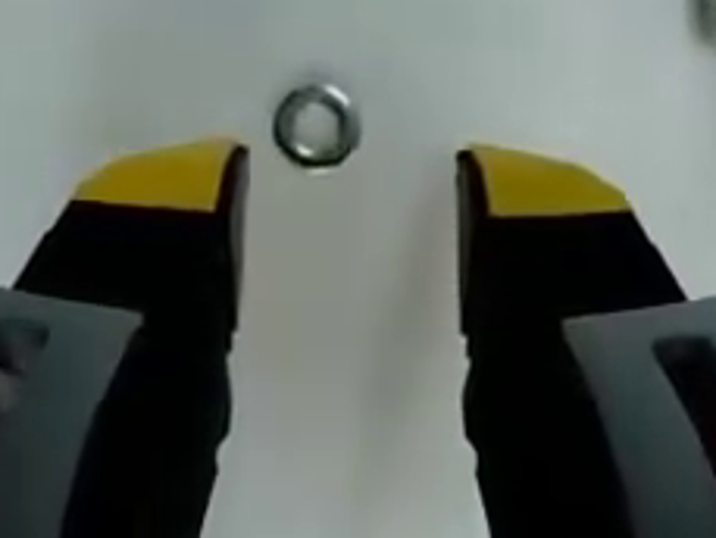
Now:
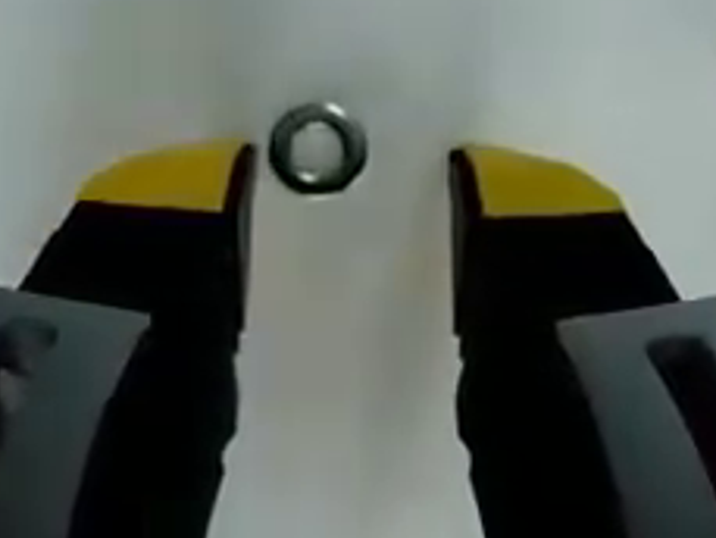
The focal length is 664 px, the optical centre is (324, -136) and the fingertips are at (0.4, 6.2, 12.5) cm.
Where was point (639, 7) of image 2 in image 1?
[606, 2]
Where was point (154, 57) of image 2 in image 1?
[164, 52]
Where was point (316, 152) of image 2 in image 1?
[314, 128]
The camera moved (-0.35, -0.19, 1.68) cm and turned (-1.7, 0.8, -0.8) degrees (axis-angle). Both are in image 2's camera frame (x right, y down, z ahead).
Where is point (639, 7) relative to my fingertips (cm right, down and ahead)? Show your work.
Same point in image 1: (606, 2)
Lens distortion: too large to triangulate
Estimated depth ≈ 13.2 cm
Right of the camera ≈ 6.9 cm
Down from the camera ≈ 3.2 cm
From the fingertips = (right, down, depth) - fingertips = (6.9, 3.2, 13.2) - (0.4, 6.2, 12.5) = (6.5, -3.0, 0.7) cm
Between the fingers? no
